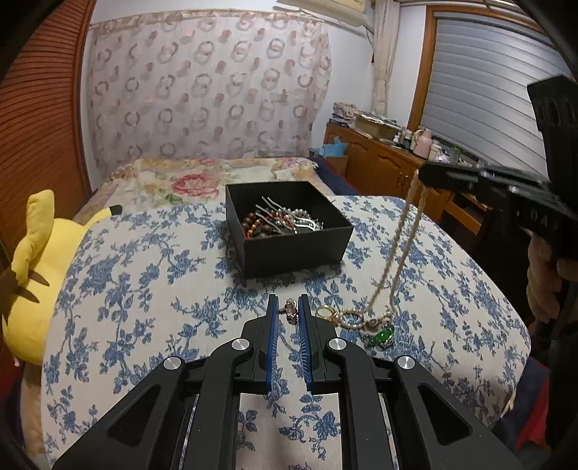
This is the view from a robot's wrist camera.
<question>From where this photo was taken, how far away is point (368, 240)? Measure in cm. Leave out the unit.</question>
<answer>33.5</answer>
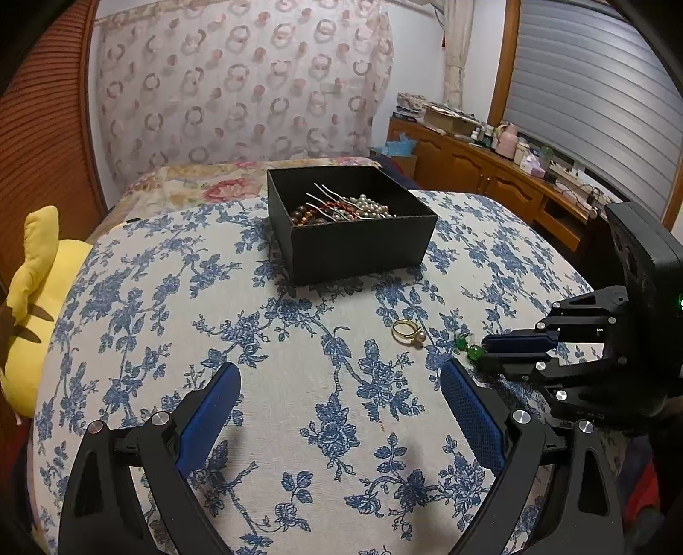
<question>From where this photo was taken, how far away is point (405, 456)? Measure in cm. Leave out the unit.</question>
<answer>12.4</answer>
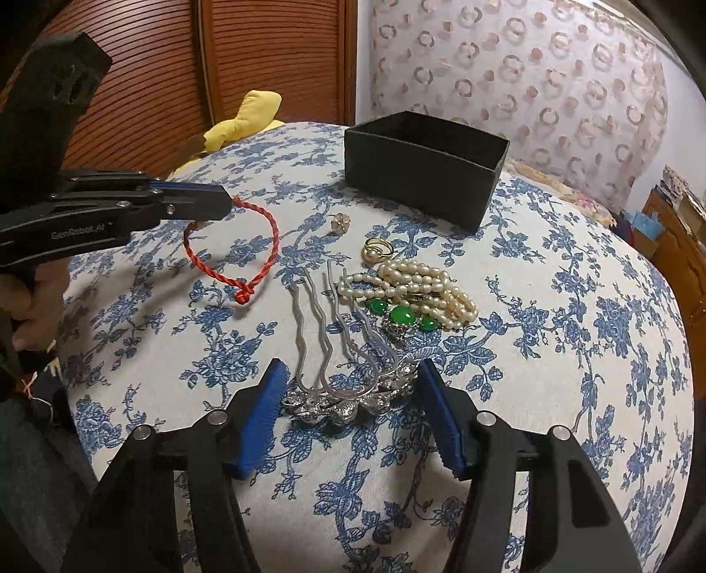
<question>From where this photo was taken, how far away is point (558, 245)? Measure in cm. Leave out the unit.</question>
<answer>19.7</answer>
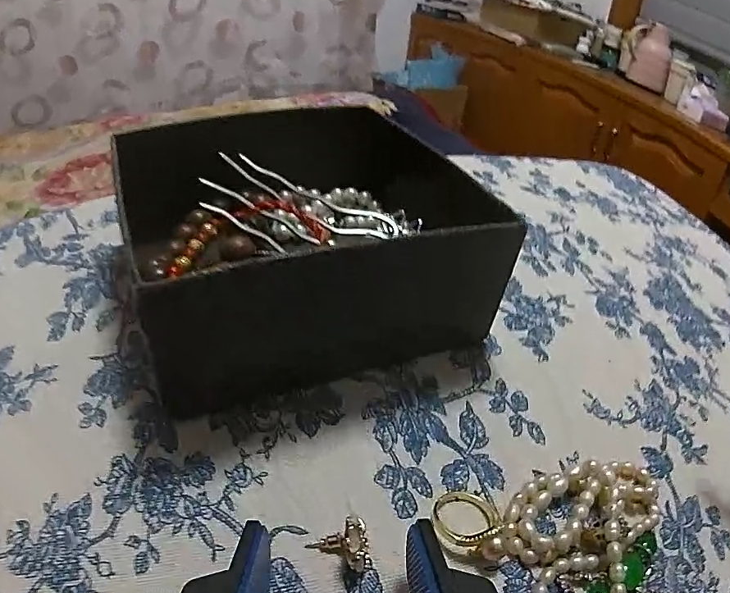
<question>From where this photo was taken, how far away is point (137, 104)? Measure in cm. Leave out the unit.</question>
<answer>177.7</answer>
